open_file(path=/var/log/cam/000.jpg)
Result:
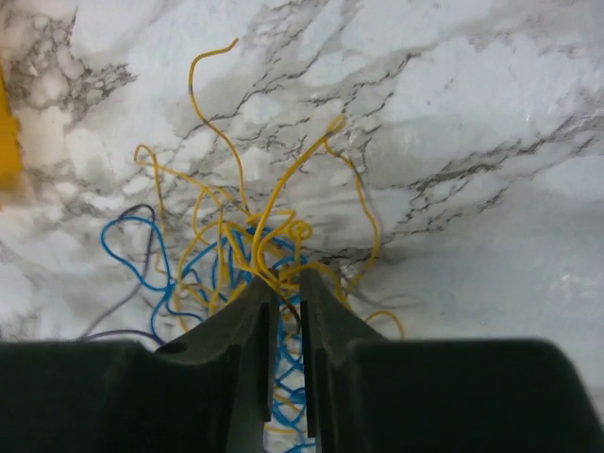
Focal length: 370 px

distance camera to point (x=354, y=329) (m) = 0.08
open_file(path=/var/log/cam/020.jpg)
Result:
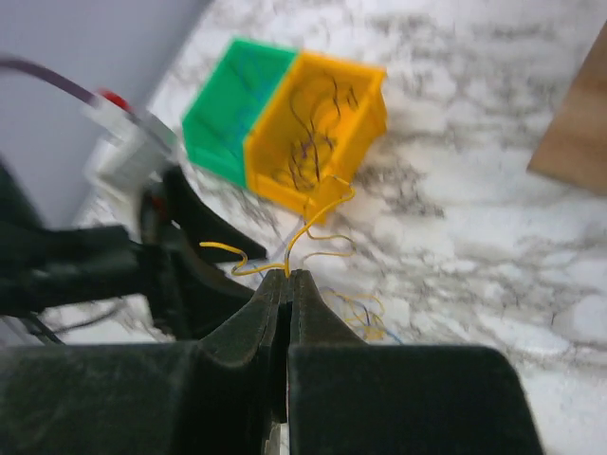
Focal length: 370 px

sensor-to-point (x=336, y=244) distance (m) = 0.45
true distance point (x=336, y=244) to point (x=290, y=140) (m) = 0.15
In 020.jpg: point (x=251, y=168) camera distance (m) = 0.46
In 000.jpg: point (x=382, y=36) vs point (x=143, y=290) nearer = point (x=382, y=36)
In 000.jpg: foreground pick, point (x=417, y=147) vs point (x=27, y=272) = point (x=417, y=147)
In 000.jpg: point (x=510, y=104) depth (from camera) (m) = 0.13
